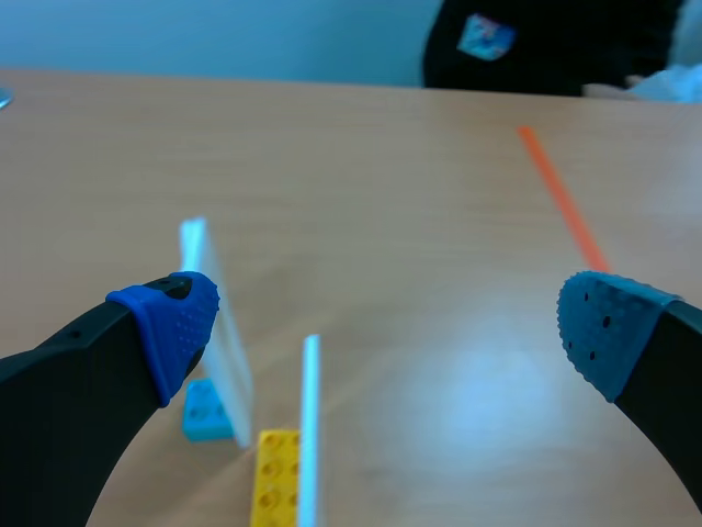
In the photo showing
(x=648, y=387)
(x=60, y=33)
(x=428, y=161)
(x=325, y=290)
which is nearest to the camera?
(x=648, y=387)

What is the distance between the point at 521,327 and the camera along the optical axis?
337 mm

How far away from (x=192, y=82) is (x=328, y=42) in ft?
1.404

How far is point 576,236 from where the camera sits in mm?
412

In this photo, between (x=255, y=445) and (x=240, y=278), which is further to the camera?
(x=240, y=278)

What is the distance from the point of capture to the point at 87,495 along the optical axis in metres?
0.074

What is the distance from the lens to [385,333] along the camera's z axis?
326 mm

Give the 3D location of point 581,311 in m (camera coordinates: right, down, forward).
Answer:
(0.053, 0.009, 0.101)

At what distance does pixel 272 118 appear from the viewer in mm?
510

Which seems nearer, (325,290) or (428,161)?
(325,290)

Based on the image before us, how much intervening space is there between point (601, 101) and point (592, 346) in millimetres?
633

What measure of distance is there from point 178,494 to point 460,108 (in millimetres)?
520

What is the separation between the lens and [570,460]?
27.2 cm

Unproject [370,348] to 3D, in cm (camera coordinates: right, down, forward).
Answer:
(1.1, 5.6, 31.6)

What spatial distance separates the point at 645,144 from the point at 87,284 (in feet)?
2.062

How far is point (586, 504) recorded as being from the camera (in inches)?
10.04

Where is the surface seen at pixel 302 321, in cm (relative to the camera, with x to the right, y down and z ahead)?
(-4.0, 3.7, 32.7)

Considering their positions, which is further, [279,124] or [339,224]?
[279,124]

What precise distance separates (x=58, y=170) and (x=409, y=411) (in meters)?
0.408

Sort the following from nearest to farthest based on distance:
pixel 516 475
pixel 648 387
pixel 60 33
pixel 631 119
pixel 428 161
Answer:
pixel 648 387
pixel 516 475
pixel 428 161
pixel 631 119
pixel 60 33

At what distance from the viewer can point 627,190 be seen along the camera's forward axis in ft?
1.534

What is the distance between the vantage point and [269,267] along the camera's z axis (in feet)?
1.181

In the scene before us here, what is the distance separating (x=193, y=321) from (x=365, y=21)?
0.927 meters
